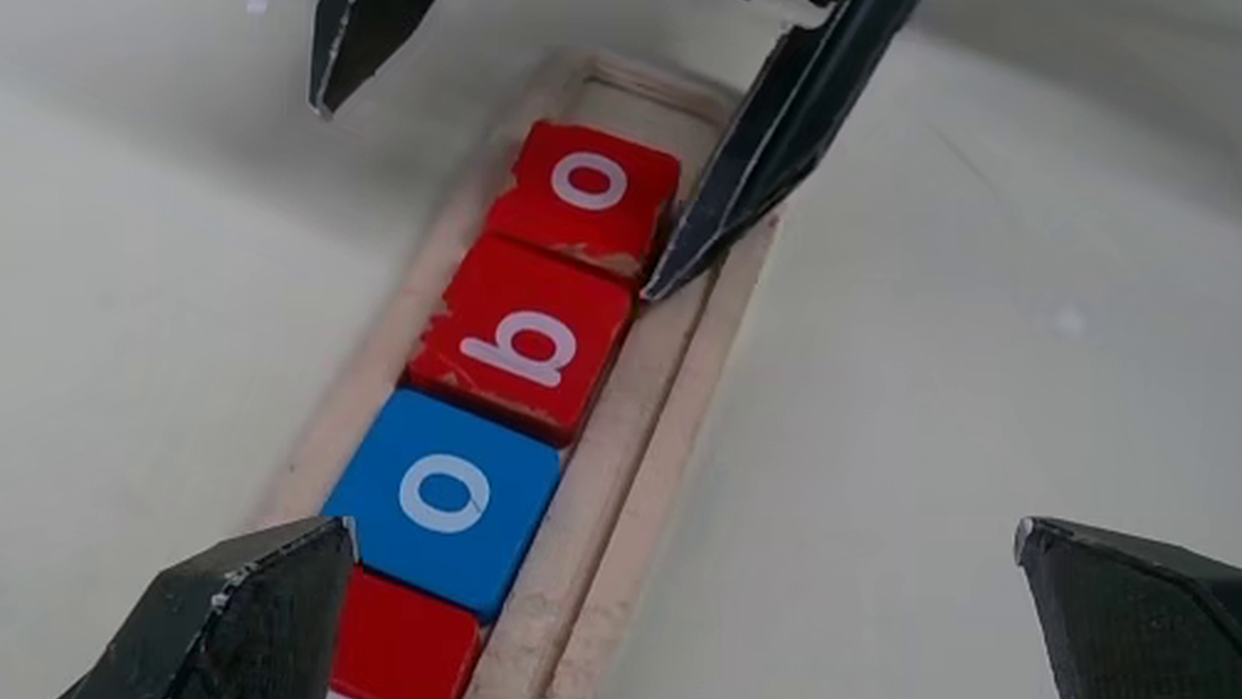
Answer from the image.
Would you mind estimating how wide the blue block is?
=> approximately 3.1 cm
